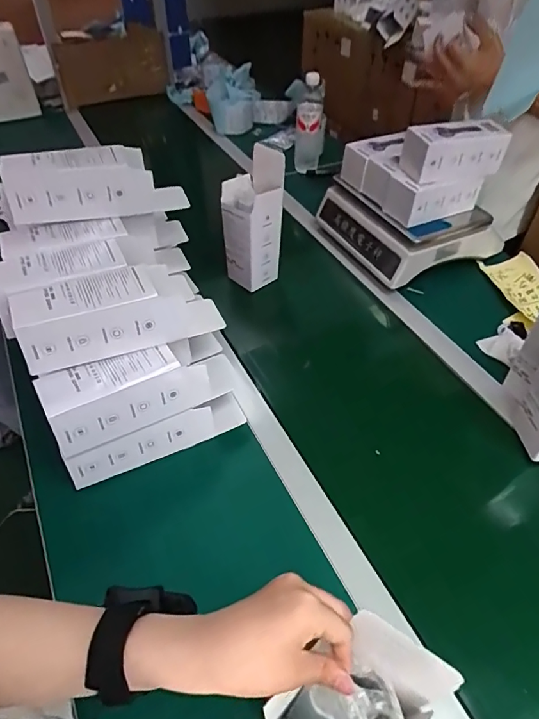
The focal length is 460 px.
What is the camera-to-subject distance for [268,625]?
28.6 cm

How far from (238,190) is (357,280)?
0.279 meters

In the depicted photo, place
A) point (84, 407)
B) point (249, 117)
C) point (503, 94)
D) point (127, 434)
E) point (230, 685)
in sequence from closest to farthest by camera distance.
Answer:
point (230, 685) < point (503, 94) < point (84, 407) < point (127, 434) < point (249, 117)

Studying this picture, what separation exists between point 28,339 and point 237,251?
446 millimetres

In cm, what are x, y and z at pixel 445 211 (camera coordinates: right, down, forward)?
(31.9, -26.9, 83.5)

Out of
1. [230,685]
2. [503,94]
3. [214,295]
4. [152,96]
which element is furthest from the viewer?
[152,96]

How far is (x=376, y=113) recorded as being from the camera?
1.815 m

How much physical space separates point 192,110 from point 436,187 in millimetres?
993

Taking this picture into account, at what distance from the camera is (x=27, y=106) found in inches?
54.95

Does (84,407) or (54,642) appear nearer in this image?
(54,642)

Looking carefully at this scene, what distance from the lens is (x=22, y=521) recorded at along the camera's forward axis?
4.486 feet

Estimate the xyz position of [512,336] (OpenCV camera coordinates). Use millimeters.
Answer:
(408, -38, 771)

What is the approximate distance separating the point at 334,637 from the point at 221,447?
1.289 feet

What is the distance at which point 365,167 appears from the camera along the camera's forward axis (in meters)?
0.866

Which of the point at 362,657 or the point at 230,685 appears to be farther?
the point at 362,657

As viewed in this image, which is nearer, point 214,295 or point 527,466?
point 527,466

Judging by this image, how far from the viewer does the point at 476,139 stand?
759 mm

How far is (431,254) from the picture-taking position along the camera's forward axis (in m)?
0.851

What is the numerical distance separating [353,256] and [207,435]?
1.572 ft

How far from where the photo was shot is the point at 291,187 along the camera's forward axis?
1.199 m

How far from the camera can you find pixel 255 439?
26.89 inches

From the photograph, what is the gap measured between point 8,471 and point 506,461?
5.791ft

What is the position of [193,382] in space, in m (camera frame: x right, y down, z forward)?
(-0.098, 0.030, 0.593)
